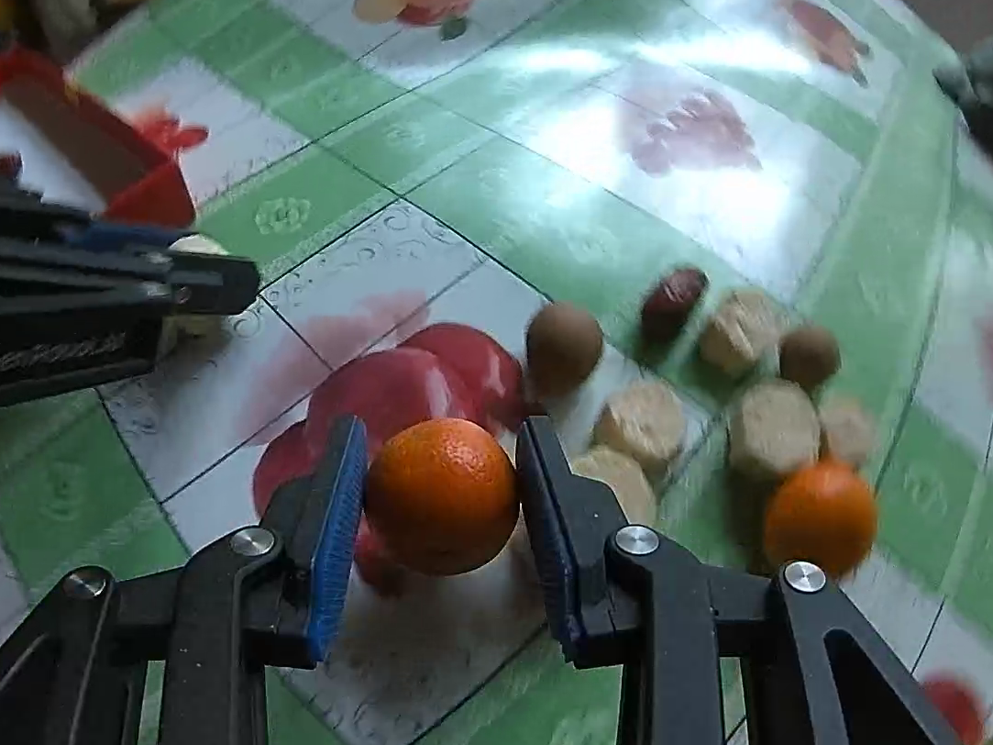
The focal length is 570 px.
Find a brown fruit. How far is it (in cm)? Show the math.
Location: (566, 341)
Opposite edges: (564, 303), (564, 394)
Size in pixels = 394 - 303 = 91 px
Real size ≈ 2.6 cm
Depth = focal length * real size / size in pixels = 570 * 2.6 / 91 = 16.3 cm
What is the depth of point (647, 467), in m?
0.137
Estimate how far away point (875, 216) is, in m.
0.205
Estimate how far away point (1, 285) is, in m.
0.083
